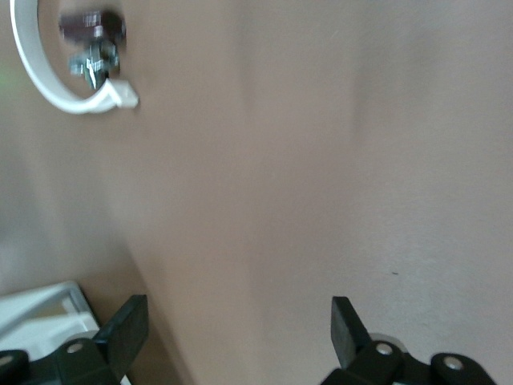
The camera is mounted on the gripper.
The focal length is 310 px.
The white C-shaped clamp lies ahead of the gripper tips, along the gripper axis, by 6.4 inches.
The lateral correction needed for the white C-shaped clamp is to the left.
